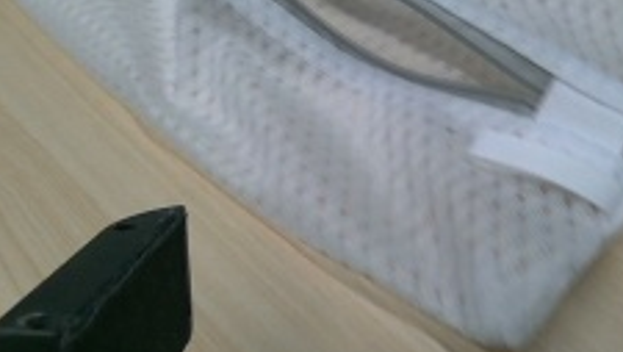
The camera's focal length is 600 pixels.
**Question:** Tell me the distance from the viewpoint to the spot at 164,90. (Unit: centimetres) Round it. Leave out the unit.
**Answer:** 19

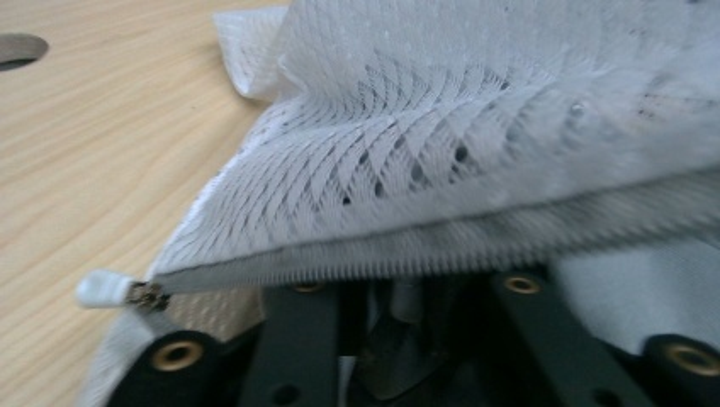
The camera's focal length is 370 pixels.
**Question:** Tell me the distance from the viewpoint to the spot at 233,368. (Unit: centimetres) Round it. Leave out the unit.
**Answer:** 6

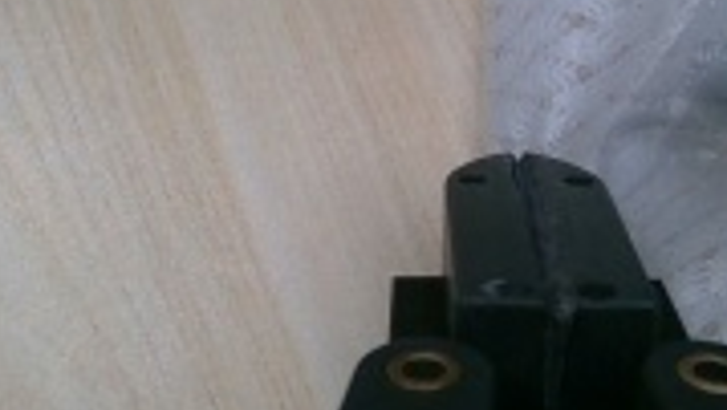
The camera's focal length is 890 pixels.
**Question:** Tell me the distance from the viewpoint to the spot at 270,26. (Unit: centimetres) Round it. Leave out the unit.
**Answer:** 13

